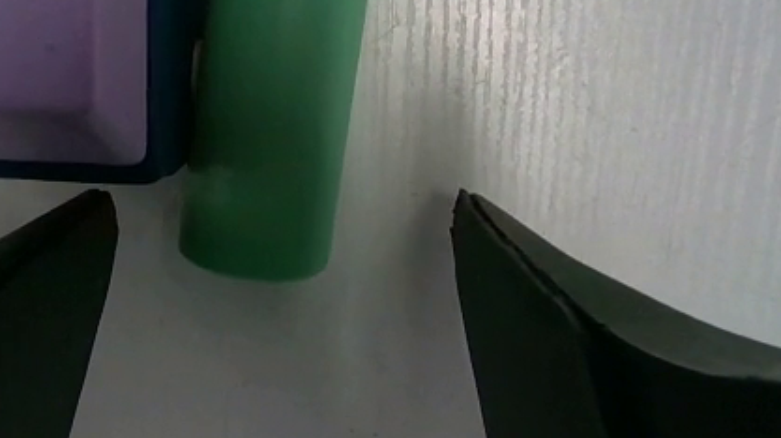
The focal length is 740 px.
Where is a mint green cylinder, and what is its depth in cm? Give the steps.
Pixel: (278, 70)
Opposite edges: (197, 101), (349, 122)
Apparent span = √((349 - 197)² + (122 - 101)²) = 153 px
True span ≈ 2.8 cm
Distance = focal length · true span / apparent span = 740 · 2.8 / 153 = 13.5 cm
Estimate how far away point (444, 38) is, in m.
0.153
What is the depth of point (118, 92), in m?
0.096
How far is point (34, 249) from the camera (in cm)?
10.9
